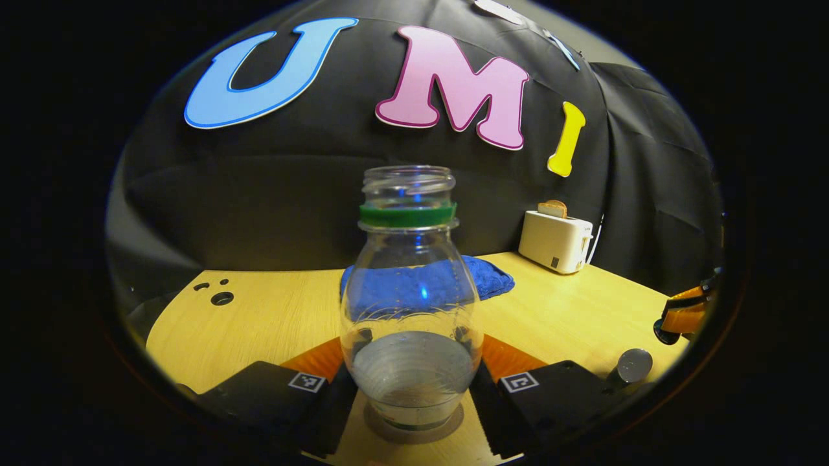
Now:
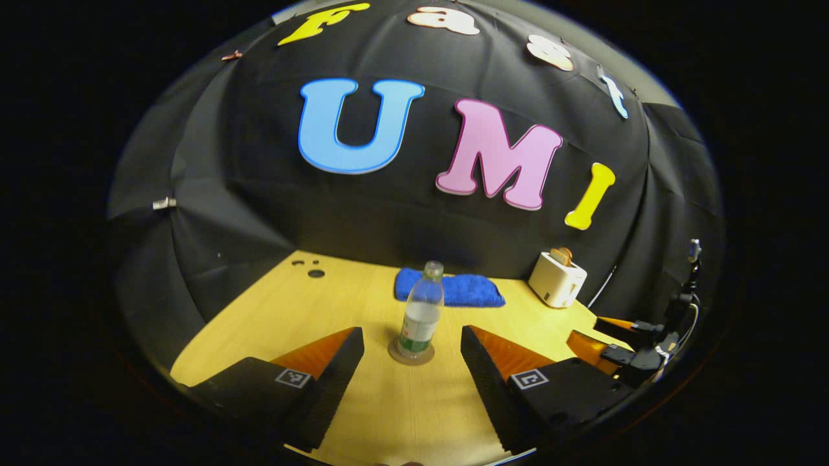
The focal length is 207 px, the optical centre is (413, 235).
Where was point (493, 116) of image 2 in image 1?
[446, 42]
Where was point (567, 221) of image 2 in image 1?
[550, 166]
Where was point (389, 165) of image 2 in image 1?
[300, 99]
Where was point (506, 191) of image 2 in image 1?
[479, 124]
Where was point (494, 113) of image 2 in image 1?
[448, 40]
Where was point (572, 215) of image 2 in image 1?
[554, 159]
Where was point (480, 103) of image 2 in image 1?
[429, 30]
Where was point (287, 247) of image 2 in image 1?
[191, 267]
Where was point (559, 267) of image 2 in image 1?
[561, 221]
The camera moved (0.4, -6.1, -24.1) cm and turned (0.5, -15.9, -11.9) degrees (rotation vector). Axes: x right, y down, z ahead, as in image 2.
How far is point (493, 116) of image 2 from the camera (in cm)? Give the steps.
In image 1: (446, 42)
Lens distortion: too large to triangulate
Estimated depth ~ 43.7 cm
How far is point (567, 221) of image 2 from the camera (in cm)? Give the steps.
In image 1: (550, 166)
Lens distortion: too large to triangulate
Estimated depth ~ 57.5 cm
